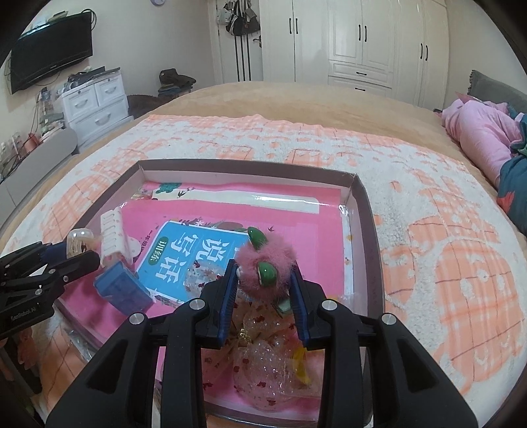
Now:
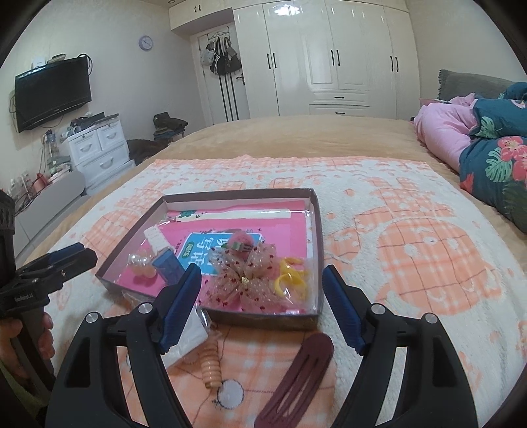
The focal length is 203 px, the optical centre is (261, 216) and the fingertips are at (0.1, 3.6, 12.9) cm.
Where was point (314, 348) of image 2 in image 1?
out of view
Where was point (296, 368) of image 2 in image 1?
out of view
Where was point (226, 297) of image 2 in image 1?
[210, 374]
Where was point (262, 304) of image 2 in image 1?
[271, 396]
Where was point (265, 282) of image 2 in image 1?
[278, 353]
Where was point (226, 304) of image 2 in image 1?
[209, 385]
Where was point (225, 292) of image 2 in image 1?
[209, 364]
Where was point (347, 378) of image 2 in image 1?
out of view
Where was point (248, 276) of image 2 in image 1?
[250, 333]
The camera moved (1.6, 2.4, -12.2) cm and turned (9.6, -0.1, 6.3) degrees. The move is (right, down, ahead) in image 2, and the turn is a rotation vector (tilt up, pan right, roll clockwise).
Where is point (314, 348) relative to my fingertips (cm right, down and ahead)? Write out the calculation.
Same point in image 1: out of view, so can't triangulate
Estimated depth ≈ 14.0 cm
Right of the camera ≈ 4.4 cm
Down from the camera ≈ 11.2 cm
From the fingertips = (right, down, depth) − fingertips = (4.4, 11.2, 14.0) − (0.1, 3.6, 12.9) = (4.3, 7.6, 1.1) cm
Would the fingertips close on that exact spot? no
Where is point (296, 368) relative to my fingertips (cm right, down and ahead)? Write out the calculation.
Same point in image 1: out of view, so can't triangulate
Estimated depth ≈ 13.4 cm
Right of the camera ≈ 3.0 cm
Down from the camera ≈ 12.9 cm
From the fingertips = (right, down, depth) − fingertips = (3.0, 12.9, 13.4) − (0.1, 3.6, 12.9) = (2.9, 9.3, 0.5) cm
Would the fingertips close on that exact spot? no
